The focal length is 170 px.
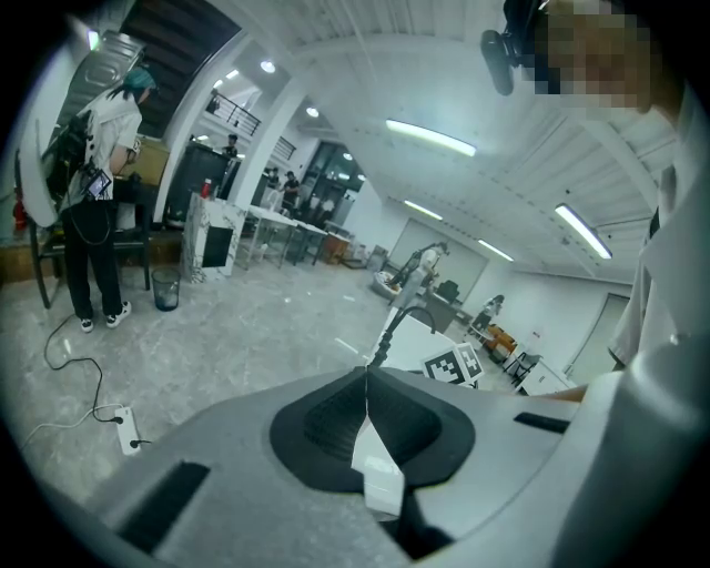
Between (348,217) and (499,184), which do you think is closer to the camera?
(499,184)

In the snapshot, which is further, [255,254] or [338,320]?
[255,254]

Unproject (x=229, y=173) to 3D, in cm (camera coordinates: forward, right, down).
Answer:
(178.0, -185.9, -156.7)

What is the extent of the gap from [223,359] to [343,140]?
3.966 m

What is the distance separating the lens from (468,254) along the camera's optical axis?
430.8 centimetres

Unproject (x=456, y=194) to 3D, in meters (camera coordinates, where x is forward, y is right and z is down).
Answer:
(3.225, 2.181, -2.003)

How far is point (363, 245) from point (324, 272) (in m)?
1.957

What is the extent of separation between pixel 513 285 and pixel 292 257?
5952 millimetres

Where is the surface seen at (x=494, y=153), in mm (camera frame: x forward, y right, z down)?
(1546, 1805, -1745)

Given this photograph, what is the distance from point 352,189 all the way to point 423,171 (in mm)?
2282

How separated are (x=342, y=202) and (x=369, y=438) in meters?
5.326

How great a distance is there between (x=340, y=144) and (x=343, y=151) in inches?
11.78

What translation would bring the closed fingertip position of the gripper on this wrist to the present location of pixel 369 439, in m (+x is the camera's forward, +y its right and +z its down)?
(0.338, 0.027, 0.480)

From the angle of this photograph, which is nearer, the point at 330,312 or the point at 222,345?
the point at 222,345

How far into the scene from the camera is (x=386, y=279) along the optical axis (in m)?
4.117

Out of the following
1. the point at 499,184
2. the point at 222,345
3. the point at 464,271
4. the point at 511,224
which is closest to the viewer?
the point at 222,345

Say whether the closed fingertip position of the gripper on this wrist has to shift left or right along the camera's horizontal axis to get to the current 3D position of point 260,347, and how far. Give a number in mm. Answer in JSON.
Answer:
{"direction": "left", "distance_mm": 768}

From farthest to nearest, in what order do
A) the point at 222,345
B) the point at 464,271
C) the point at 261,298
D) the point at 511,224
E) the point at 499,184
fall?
1. the point at 464,271
2. the point at 511,224
3. the point at 499,184
4. the point at 261,298
5. the point at 222,345

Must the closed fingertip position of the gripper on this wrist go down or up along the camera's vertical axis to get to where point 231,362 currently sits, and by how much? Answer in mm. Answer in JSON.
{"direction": "down", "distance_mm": 468}

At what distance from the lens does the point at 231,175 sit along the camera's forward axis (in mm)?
1816

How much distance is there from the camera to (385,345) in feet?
2.501

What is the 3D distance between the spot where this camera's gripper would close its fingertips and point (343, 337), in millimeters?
1763

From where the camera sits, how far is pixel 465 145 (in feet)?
4.731

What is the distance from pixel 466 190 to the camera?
9.314ft

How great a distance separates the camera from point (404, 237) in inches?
185.58

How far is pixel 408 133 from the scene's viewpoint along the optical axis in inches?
83.36

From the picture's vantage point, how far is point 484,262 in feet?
13.705
